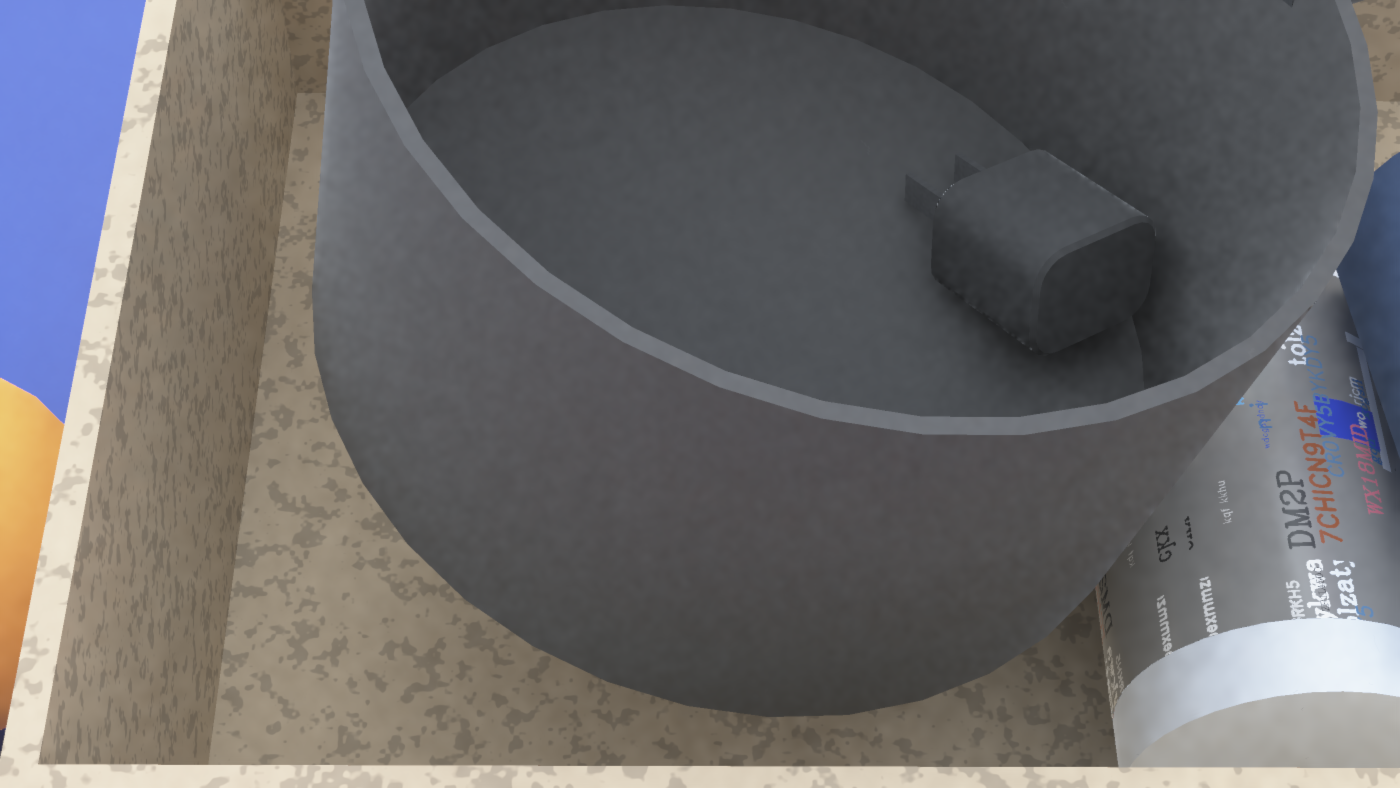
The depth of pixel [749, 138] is 47 cm.
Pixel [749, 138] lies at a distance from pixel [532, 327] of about 15 cm.
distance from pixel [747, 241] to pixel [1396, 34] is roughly 20 cm
